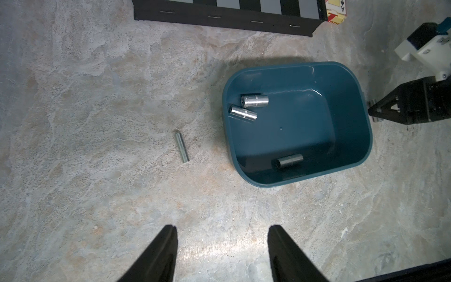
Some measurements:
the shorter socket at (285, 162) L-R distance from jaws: Right: 11.0cm.
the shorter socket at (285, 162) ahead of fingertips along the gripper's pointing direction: 17.1cm.
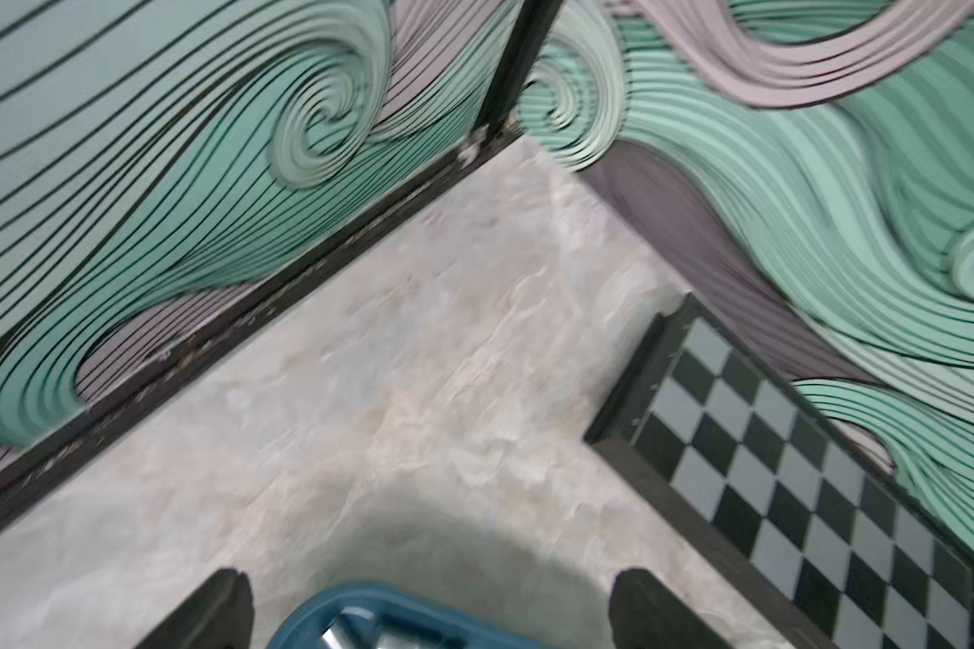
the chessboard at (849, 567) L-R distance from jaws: Right: 34.0cm.
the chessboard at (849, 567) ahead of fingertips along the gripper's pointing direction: 16.6cm.
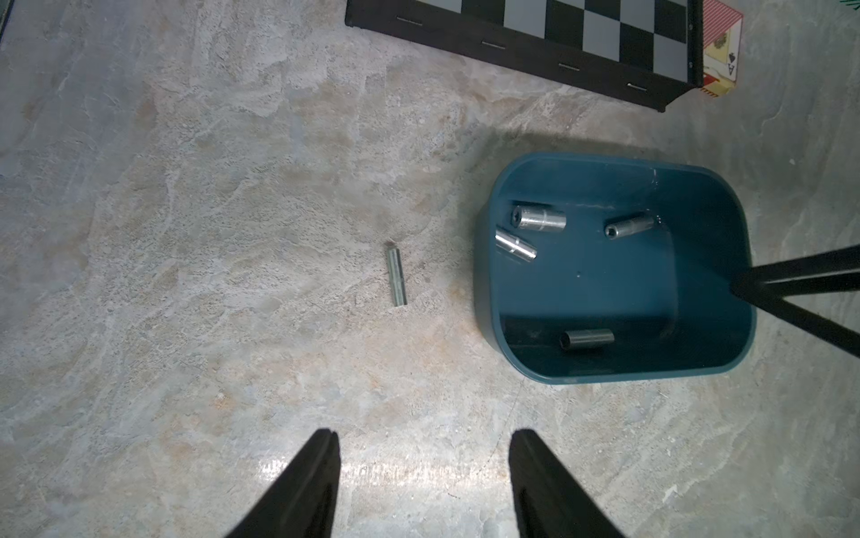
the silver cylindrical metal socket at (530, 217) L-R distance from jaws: Right: 9.7cm.
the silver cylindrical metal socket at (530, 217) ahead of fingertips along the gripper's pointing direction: 20.6cm.
